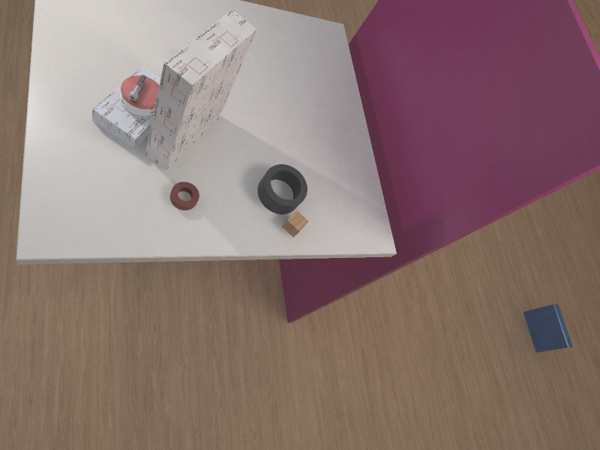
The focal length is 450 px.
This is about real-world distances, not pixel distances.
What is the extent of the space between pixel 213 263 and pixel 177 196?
39.52 inches

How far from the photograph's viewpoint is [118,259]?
88.4 cm

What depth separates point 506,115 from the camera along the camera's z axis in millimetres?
937

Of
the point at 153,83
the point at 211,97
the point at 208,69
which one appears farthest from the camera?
the point at 153,83

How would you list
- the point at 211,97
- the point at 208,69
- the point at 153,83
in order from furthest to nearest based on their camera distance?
the point at 153,83 > the point at 211,97 > the point at 208,69

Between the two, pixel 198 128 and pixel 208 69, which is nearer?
pixel 208 69

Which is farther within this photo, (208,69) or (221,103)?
(221,103)

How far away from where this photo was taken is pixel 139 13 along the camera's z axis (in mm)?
1120

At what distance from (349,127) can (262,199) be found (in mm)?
376

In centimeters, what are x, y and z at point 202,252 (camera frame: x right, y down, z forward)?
(-20.5, 5.8, 95.2)

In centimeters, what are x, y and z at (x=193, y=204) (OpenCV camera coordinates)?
(-22.7, -4.4, 96.4)

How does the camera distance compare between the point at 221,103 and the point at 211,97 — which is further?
the point at 221,103

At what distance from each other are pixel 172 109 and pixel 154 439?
50.29 inches

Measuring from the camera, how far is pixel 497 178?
3.137ft

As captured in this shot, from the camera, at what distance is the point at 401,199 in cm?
125.1

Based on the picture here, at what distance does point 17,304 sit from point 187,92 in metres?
1.26

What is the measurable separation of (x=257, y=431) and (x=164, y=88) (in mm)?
1417

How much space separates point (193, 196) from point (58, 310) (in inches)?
39.07

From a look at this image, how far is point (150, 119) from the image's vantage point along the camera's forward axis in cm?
97.3

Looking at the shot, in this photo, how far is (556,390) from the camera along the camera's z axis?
2.43m

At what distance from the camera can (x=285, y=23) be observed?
1315mm

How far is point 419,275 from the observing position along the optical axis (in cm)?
235.2

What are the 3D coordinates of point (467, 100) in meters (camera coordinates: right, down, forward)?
(0.386, -0.287, 1.036)
